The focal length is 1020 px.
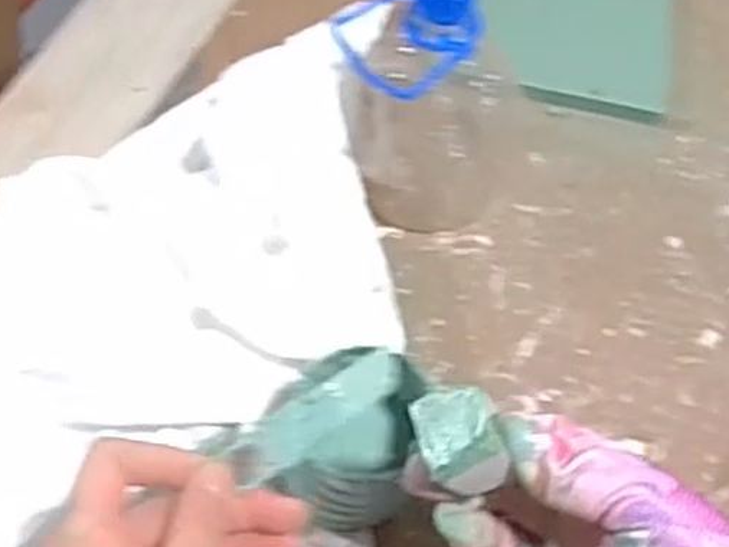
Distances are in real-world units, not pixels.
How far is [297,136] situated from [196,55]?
0.374ft

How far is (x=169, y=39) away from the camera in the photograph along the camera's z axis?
2.126ft

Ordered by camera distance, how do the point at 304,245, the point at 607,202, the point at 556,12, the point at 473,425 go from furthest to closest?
the point at 556,12 > the point at 607,202 > the point at 304,245 > the point at 473,425

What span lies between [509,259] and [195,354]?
184 millimetres

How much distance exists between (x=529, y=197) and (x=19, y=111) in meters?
0.303

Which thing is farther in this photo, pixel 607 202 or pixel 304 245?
pixel 607 202

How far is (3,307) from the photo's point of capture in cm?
47.4

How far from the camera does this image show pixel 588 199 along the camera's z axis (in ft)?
1.943

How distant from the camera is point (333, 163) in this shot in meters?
0.559

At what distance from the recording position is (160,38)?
64.8 centimetres

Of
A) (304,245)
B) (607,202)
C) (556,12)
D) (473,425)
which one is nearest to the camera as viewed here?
(473,425)

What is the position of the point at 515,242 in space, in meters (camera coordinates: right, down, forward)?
(0.085, -0.017, 0.570)

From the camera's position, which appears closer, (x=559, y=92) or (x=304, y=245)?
(x=304, y=245)

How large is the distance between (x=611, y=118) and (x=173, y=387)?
32.0 cm

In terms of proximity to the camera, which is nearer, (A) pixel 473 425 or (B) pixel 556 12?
(A) pixel 473 425

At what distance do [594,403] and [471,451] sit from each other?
194mm

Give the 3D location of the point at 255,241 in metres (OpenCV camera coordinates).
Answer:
(-0.056, -0.017, 0.530)

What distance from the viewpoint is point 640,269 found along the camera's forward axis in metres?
0.562

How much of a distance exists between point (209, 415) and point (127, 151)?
0.177m

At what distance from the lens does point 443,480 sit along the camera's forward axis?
13.47 inches

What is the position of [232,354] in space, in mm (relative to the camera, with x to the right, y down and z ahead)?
(-63, 39, 489)

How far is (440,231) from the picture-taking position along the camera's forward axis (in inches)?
22.59

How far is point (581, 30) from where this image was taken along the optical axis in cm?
65.6
